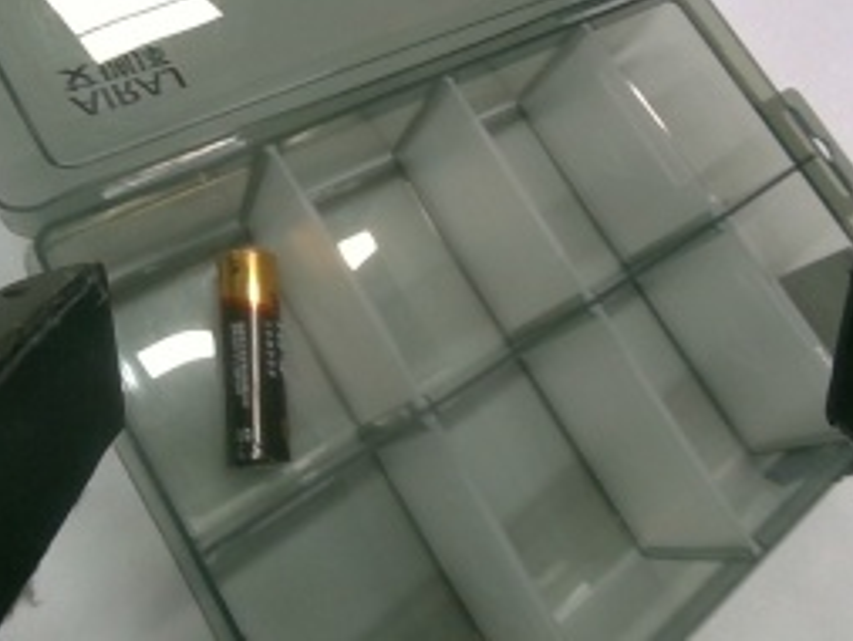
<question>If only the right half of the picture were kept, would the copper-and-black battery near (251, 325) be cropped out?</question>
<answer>Yes</answer>
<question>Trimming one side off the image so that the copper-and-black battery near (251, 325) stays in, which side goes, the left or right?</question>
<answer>Right</answer>
